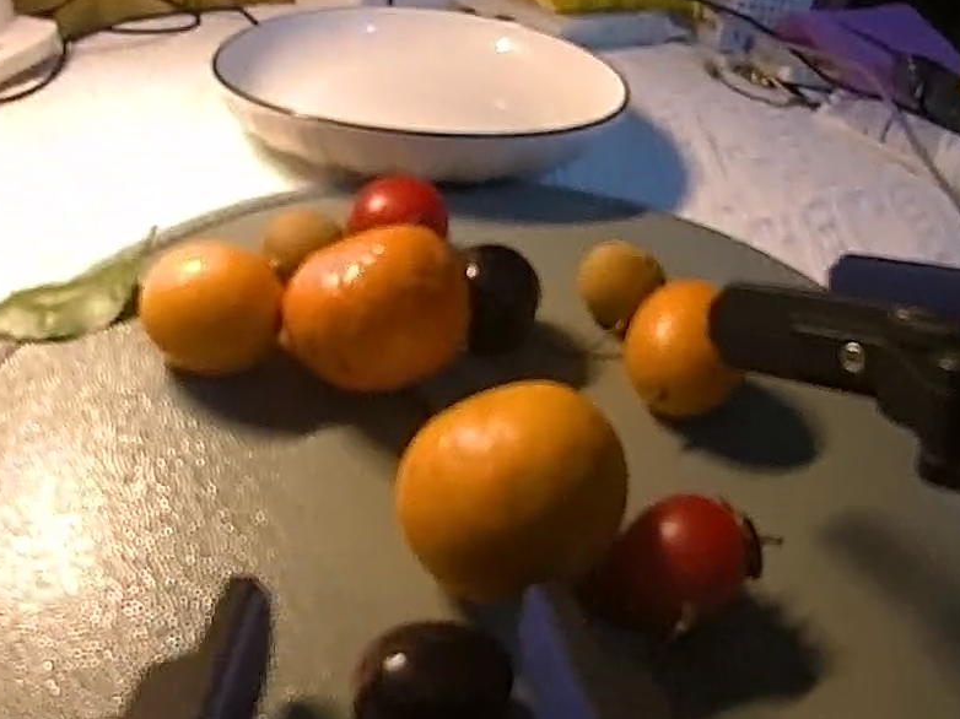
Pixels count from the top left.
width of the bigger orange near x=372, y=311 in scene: 0.041 meters
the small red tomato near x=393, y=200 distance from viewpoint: 0.206 meters
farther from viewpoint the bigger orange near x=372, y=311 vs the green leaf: the green leaf
